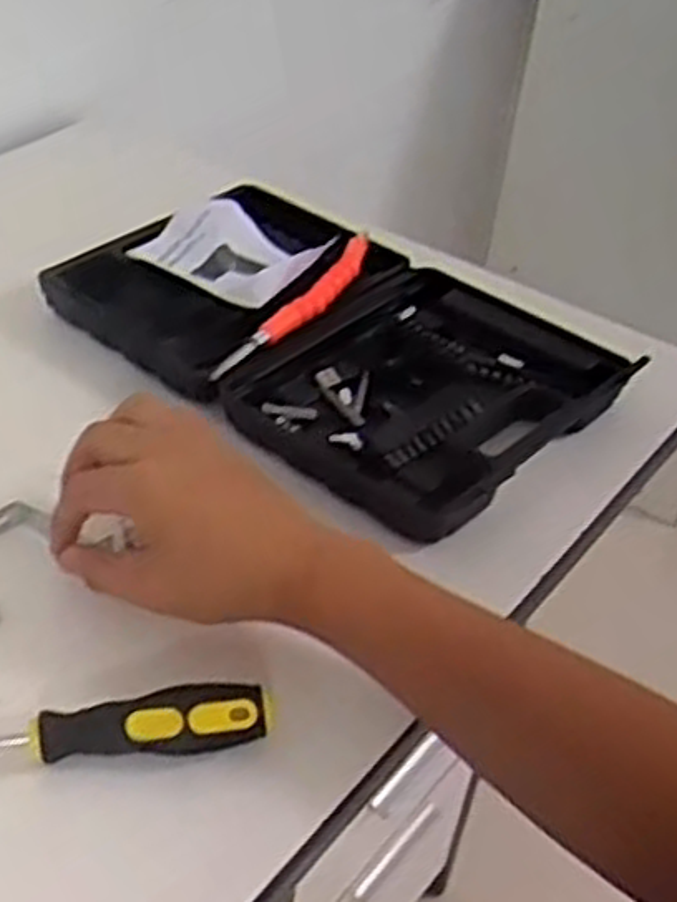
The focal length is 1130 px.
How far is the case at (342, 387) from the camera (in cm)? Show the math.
Endpoints: (67, 258), (527, 462)
Physical size ≈ 32.6 cm
Apparent size = sqrt((527 - 67)^2 + (462 - 258)^2) = 503 px
Distance = focal length * physical size / apparent size = 1130 * 32.6 / 503 = 73.2 cm
